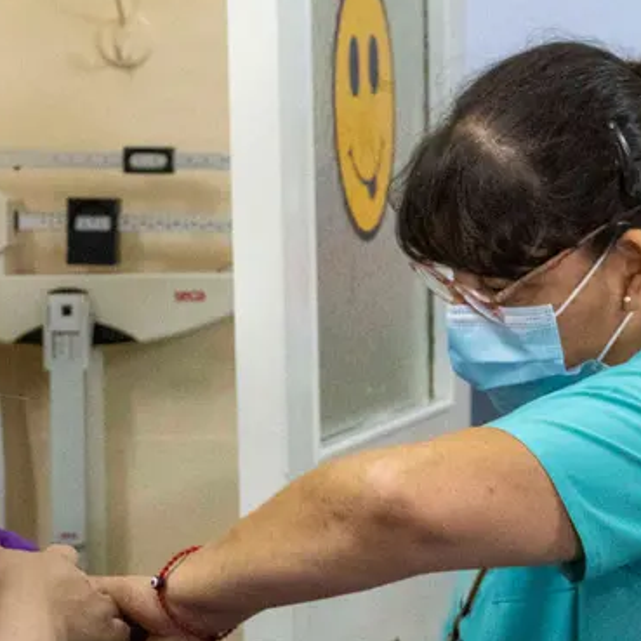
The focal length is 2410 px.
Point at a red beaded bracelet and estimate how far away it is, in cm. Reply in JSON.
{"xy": [165, 600], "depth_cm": 195.7}
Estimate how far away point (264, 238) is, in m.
2.20
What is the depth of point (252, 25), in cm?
217.6
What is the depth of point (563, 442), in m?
1.74
